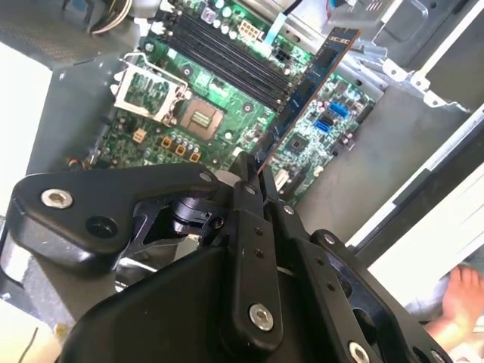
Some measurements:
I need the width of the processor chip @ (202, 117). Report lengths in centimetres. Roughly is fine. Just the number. 4
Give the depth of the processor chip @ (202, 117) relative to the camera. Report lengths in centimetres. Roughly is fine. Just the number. 34
